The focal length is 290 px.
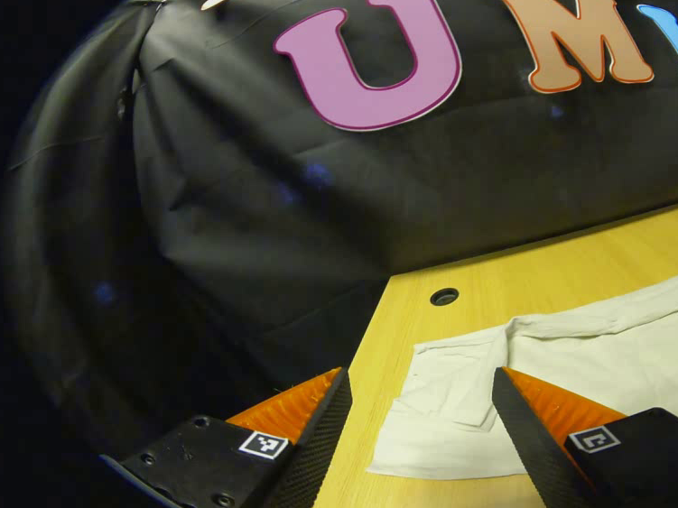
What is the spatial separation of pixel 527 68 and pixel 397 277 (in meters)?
0.534

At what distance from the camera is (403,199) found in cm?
50.0

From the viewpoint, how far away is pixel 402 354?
1.248ft

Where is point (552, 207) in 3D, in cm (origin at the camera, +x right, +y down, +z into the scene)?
(38.7, -10.0, 42.1)

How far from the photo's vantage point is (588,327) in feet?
0.723

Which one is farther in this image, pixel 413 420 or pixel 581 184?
pixel 581 184

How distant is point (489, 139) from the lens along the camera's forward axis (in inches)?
15.48

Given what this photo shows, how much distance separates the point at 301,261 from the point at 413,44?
0.503 m

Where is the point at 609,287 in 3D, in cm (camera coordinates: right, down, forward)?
(36.7, 5.7, 26.6)

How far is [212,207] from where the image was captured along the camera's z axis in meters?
0.558

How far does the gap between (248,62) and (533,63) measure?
0.505 meters

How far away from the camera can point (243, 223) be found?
1.870 feet

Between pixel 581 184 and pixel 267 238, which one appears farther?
pixel 267 238

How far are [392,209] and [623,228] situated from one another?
0.474 m

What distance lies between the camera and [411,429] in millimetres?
238

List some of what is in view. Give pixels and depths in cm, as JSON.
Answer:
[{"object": "black cloth wall", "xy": [404, 180], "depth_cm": 47.8}, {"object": "pale trousers", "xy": [640, 353], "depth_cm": 14.7}, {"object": "cuffs", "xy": [440, 425], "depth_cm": 22.5}]

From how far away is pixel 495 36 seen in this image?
287 mm

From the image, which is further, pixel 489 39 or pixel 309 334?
pixel 309 334
